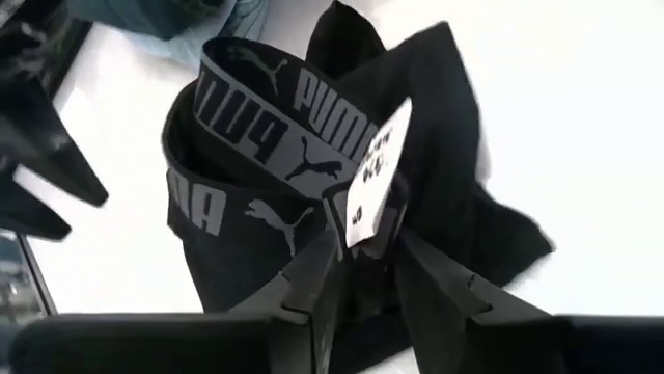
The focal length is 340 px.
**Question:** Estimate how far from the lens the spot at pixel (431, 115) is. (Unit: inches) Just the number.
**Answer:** 7.2

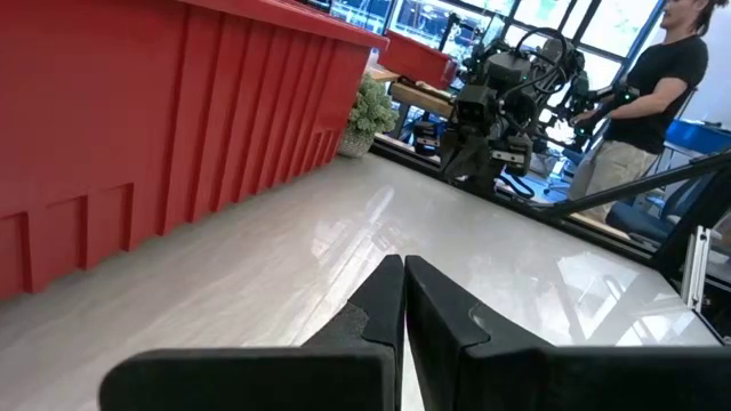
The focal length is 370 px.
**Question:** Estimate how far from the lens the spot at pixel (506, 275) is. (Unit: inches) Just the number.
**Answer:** 18.9

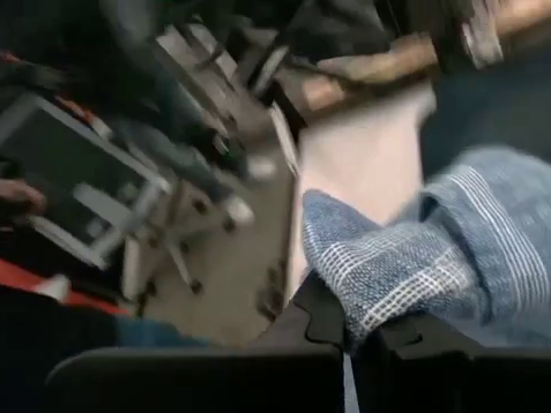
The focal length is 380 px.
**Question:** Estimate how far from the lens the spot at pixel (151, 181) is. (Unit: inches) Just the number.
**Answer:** 73.5

